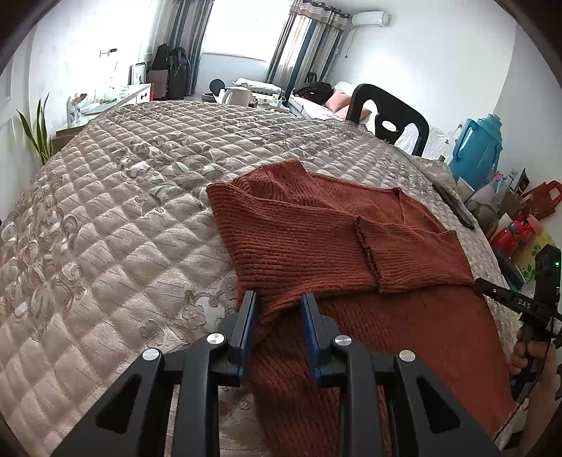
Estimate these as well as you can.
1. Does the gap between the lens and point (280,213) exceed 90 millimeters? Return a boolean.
True
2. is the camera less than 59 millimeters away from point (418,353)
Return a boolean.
False
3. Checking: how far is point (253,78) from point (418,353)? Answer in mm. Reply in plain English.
Going straight from point (253,78) to point (418,353) covers 4363 millimeters.
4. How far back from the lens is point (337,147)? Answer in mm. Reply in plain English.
Seen from the camera, point (337,147) lies at a depth of 388 millimeters.
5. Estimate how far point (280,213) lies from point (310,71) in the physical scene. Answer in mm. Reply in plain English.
The Euclidean distance from point (310,71) to point (280,213) measures 4453 millimeters.
